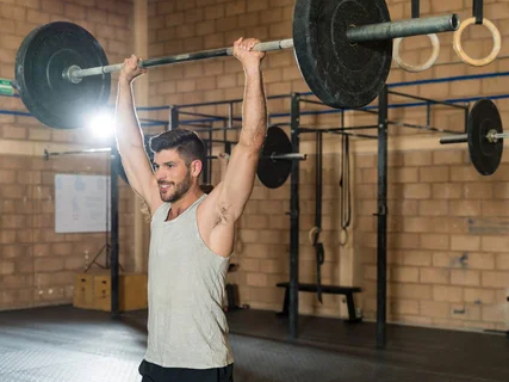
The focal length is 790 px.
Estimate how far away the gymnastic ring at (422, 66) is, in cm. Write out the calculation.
Opposite edges: (392, 53), (439, 53)
True size ~ 25.0 cm
Size in pixels = 439 - 392 = 47 px
Distance from the camera = focal length * true size / size in pixels = 790 * 25.0 / 47 = 420.2 cm
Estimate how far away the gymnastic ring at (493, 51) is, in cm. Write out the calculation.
Opposite edges: (473, 16), (473, 66)
True size ~ 25.7 cm
Size in pixels = 66 - 16 = 50 px
Distance from the camera = focal length * true size / size in pixels = 790 * 25.7 / 50 = 406.1 cm
